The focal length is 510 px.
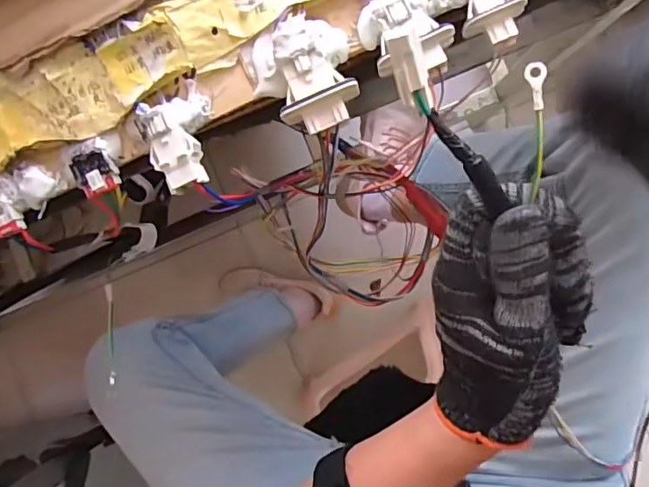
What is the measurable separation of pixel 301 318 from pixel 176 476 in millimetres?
439

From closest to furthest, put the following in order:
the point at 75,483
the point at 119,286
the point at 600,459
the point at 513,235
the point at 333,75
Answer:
the point at 513,235 → the point at 333,75 → the point at 600,459 → the point at 75,483 → the point at 119,286

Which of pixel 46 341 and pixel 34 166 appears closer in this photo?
pixel 34 166

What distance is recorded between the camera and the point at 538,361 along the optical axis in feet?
0.758

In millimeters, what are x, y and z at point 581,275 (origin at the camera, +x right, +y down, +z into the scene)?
(117, 14, 233)

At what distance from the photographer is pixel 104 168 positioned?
0.931ft

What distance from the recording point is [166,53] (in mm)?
277

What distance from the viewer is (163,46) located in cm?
27.6

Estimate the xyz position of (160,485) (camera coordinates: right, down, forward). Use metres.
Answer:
(-0.187, 0.274, 0.585)

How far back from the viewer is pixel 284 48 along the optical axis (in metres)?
0.259

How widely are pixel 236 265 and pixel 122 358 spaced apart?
0.494m

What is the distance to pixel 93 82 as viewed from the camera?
11.27 inches

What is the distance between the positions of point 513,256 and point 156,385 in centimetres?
48.7

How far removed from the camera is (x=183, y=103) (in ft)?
0.923

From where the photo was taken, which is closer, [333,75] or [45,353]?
[333,75]

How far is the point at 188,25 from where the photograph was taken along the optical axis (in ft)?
0.914

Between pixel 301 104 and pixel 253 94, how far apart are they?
0.037 m

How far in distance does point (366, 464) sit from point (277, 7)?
261 mm

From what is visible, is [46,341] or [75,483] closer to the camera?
[75,483]

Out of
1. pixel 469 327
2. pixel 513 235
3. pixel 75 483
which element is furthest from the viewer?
pixel 75 483

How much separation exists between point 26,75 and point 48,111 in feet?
0.077

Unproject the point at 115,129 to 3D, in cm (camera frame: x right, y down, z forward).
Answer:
(-12.0, -6.5, 28.6)

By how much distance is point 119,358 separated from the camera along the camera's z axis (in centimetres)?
61.0
